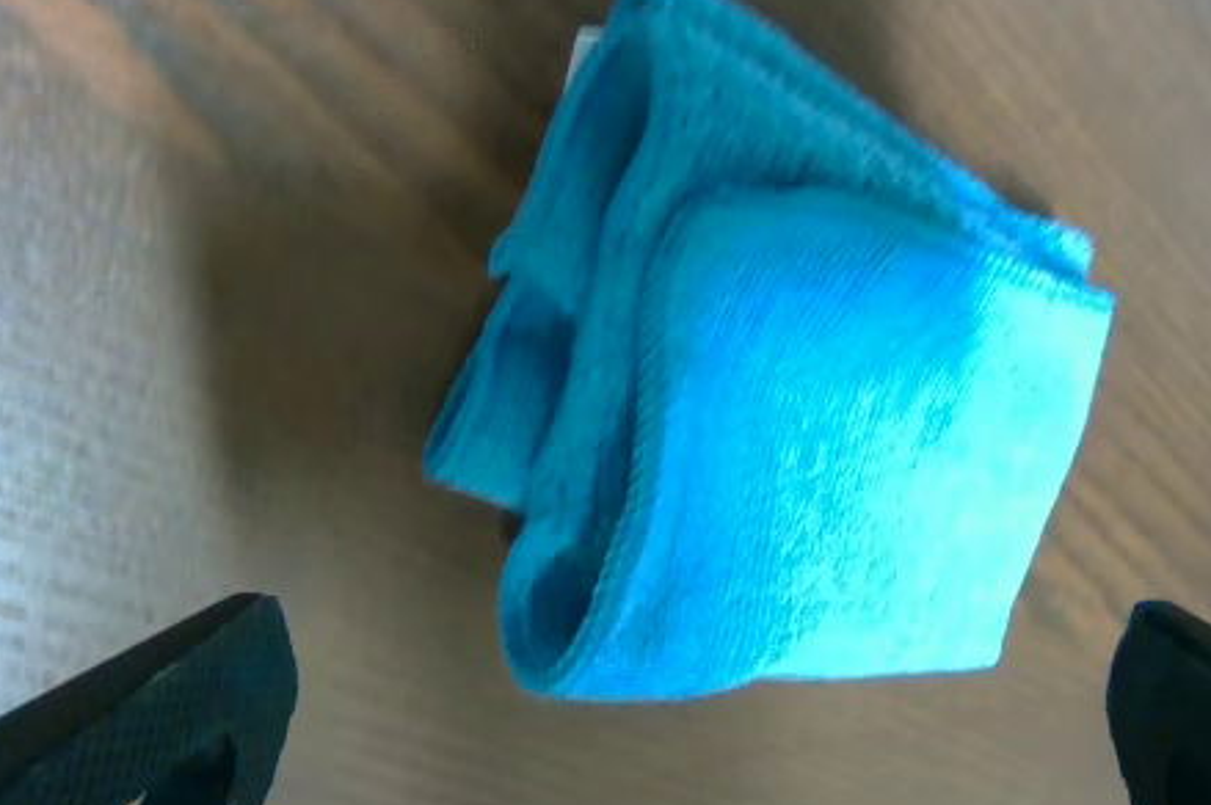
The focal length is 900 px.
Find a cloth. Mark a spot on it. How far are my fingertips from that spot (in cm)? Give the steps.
Where the fingertips would meet: at (686, 643), depth: about 9.5 cm
Cloth: at (771, 398), depth: about 16.8 cm
Forward = object depth - fingertip depth = 16.8 - 9.5 = 7.3 cm
Right of the fingertips: about 1.5 cm
Down from the fingertips: about -2.0 cm
Straight-line distance = sqrt(forward^2 + right^2 + down^2) = sqrt(7.3^2 + 1.5^2 + (-2.0)^2) = 7.7 cm
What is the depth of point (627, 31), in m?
0.143
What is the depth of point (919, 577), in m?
0.202
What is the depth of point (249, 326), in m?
0.157
